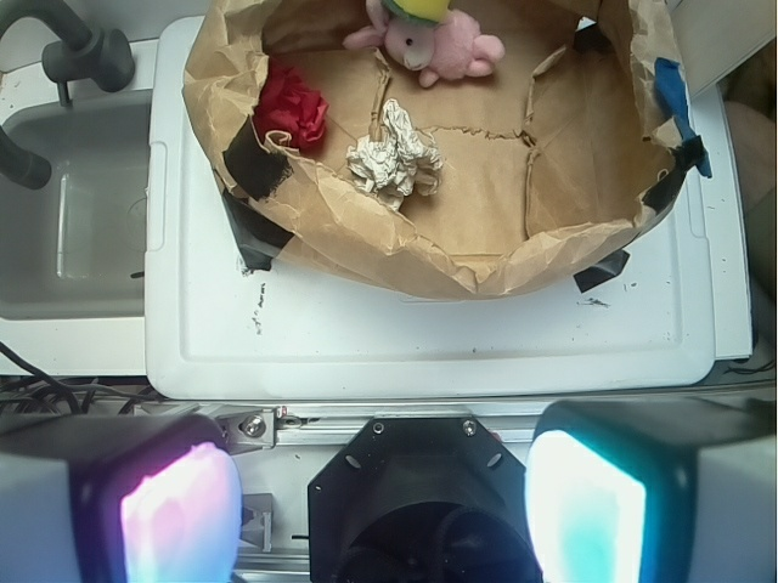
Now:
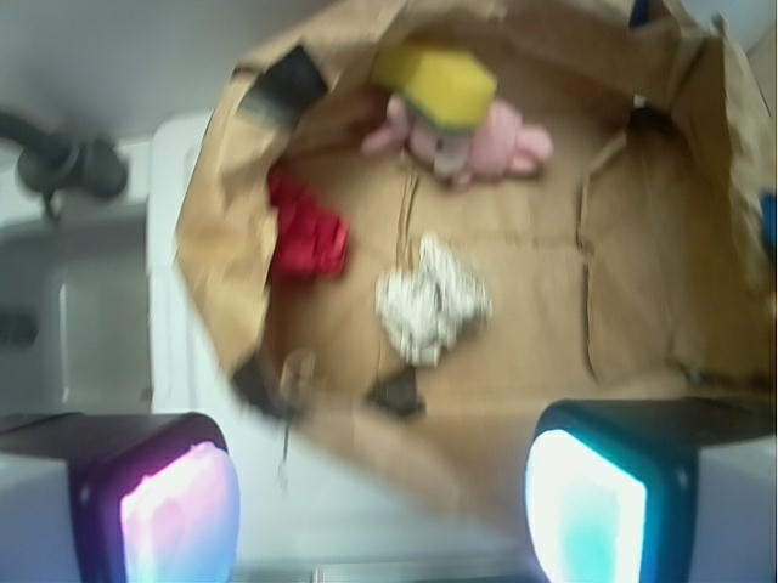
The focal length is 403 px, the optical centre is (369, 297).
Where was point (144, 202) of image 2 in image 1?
[149, 88]
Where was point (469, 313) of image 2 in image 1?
[420, 155]
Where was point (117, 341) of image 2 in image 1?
[111, 227]
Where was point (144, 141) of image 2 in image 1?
[151, 42]
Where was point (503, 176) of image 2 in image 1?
[464, 78]
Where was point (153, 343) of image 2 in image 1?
[149, 205]
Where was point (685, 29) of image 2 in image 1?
out of view
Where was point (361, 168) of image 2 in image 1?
[344, 64]
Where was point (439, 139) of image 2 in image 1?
[409, 37]
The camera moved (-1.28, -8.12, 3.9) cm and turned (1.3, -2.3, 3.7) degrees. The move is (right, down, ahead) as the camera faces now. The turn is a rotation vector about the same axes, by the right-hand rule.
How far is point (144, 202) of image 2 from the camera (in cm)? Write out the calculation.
Same point in image 1: (149, 88)
Lens distortion: too large to triangulate
Depth by eye ≈ 28.4 cm
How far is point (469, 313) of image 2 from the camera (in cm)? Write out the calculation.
Same point in image 1: (420, 155)
Lens distortion: small
With the camera's turn undone = (420, 155) rotated by (-1.3, 2.3, -3.7) degrees = (427, 161)
Disparity in y = 161 − 313 = -152 px
Pixels from centre = 161 − 297 = -136 px
Depth = (focal length × move down − pixels from centre × move ahead) / disparity = (403 × (-8.12) − (-136) × 3.9) / (-152) = (-3272.36 − (-530.4)) / (-152) = -2741.96 / (-152) = 18.0 cm
